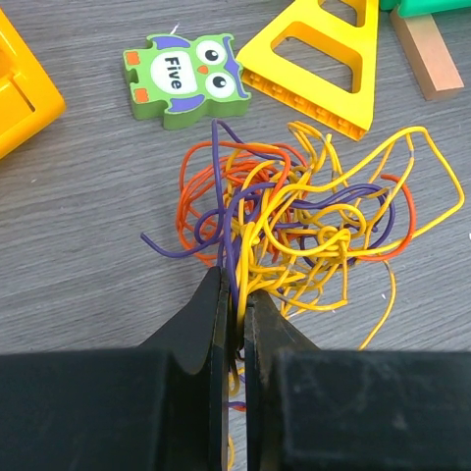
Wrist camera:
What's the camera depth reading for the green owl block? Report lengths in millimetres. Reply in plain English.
Roughly 248 millimeters.
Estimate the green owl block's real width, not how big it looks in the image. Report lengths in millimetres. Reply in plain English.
I'd say 68 millimeters.
